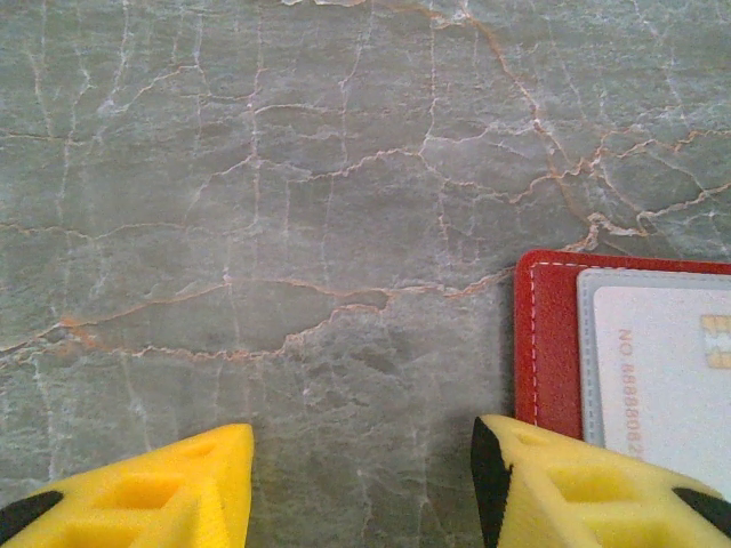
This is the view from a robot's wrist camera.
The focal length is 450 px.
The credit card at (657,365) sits 93 millimetres from the camera.
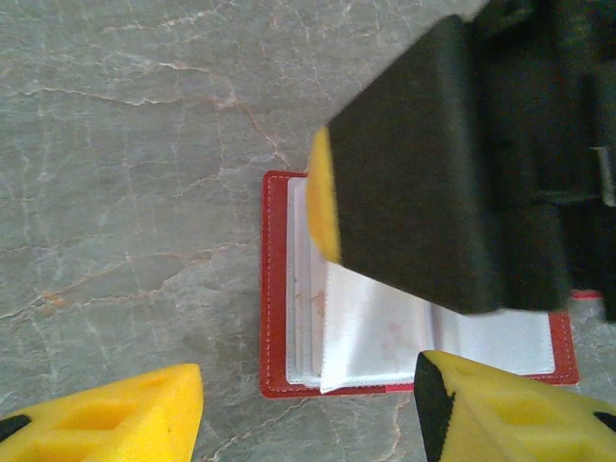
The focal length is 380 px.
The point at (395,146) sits 81 millimetres from the camera.
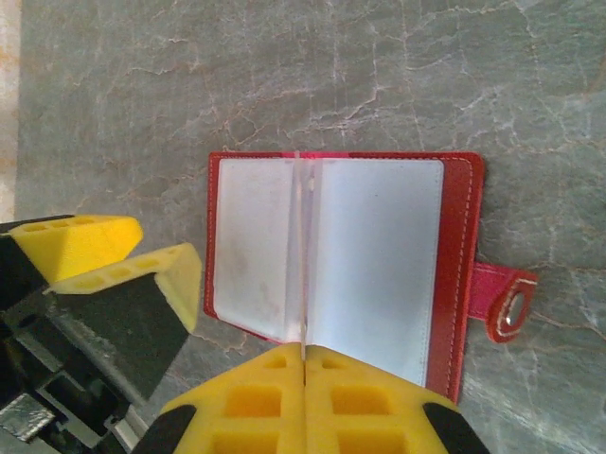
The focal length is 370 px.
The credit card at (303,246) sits 185 millimetres from the camera.
